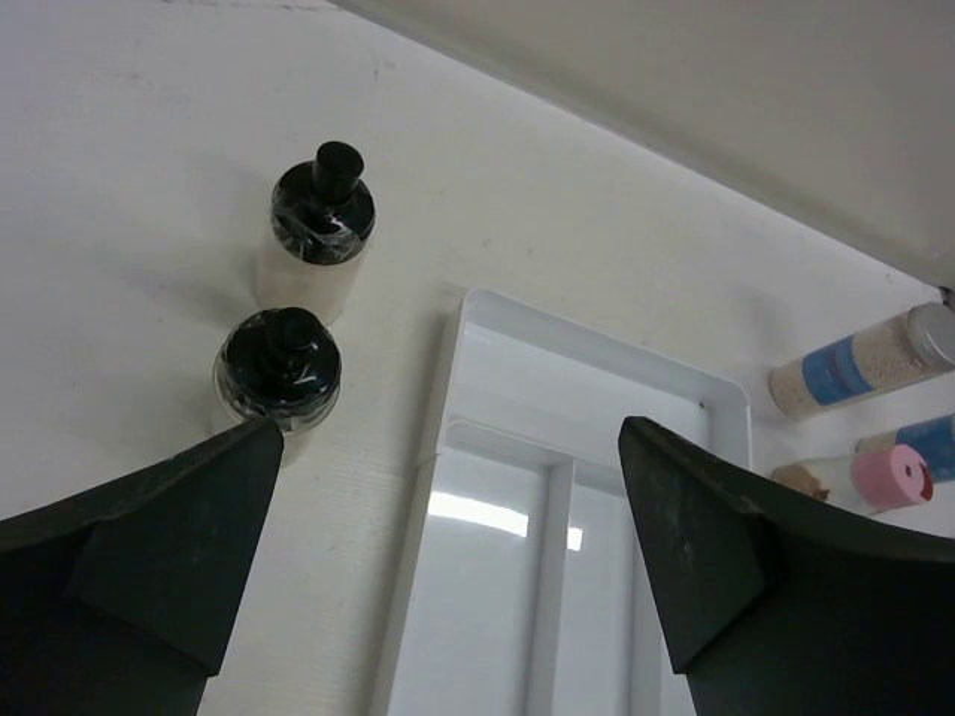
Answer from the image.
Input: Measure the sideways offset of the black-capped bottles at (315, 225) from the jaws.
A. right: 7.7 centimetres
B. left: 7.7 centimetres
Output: B. left: 7.7 centimetres
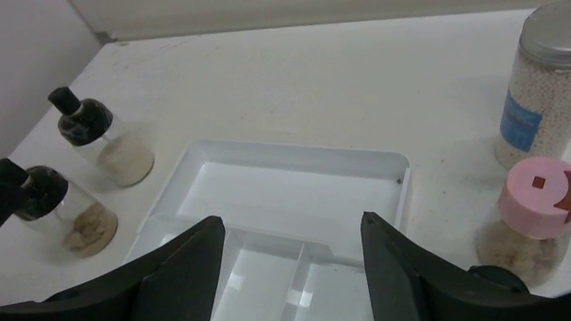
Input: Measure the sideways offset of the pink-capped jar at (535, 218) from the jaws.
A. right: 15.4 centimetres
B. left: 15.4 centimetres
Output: A. right: 15.4 centimetres
